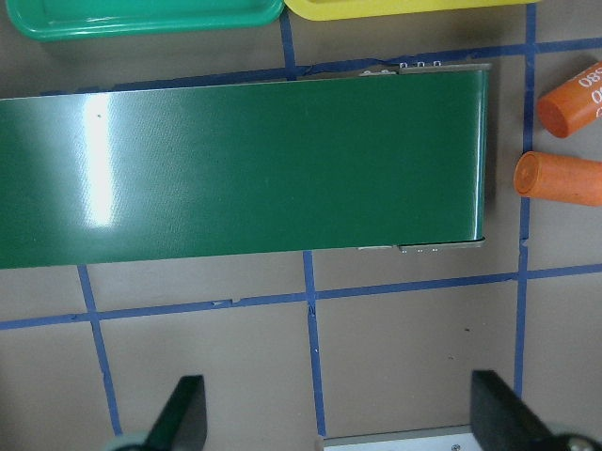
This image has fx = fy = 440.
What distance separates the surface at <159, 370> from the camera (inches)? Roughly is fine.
20 in
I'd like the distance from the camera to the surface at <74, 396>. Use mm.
517 mm
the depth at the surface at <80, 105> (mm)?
370 mm
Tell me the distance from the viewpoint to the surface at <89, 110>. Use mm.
371 mm
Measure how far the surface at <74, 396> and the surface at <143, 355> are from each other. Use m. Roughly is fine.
0.10 m
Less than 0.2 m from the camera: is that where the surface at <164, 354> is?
no
